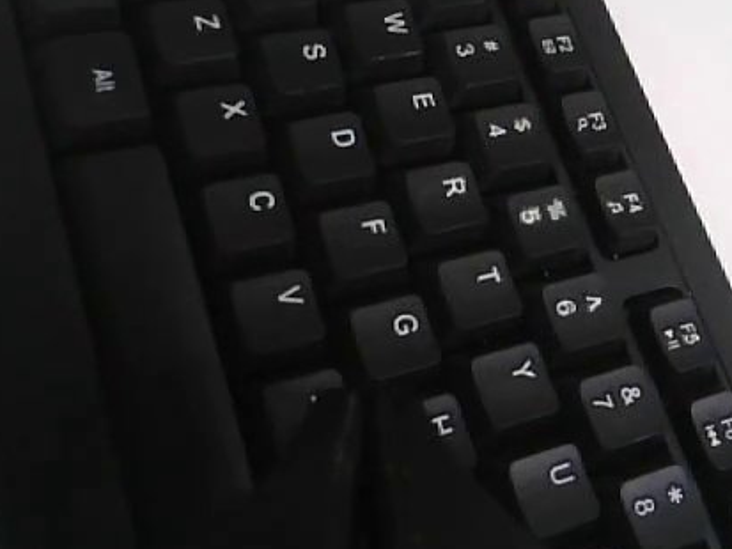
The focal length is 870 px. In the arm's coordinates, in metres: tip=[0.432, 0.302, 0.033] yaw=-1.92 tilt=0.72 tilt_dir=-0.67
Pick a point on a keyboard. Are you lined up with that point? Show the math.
Keyboard: at (282, 131)
Spot straight below the gripper: (319, 507)
Offset right in the image ~ -0.008 m
Offset up in the image ~ 0.068 m
Image right, in the arm's axes = (cos(yaw), sin(yaw)) = (cos(-1.92), sin(-1.92)) = (-0.342, -0.940)
Image up, in the arm's axes = (-sin(yaw), cos(yaw)) = (0.940, -0.342)
Move = offset right * image right + offset up * image up = -0.008 * (-0.342, -0.940) + 0.068 * (0.940, -0.342) = (0.067, -0.016) m
Target = tip + move = (0.432, 0.302) + (0.067, -0.016) = (0.499, 0.286) m
Distance to move = sqrt(0.067**2 + (-0.016)**2) = 0.069 m
Lined up (within 0.02 m)? 0.069 >= 0.02, so no
